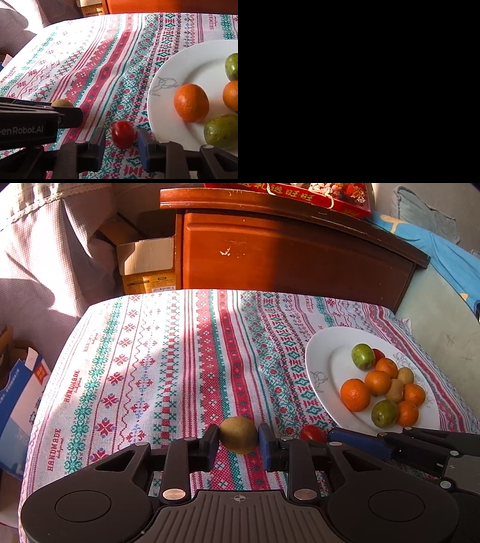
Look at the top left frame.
width of the cherry tomato at (122,134)?
Answer:
Approx. 2.1cm.
If I'm looking through this camera, how far away is the cherry tomato at (122,134)?
Answer:
Approx. 16.8cm.
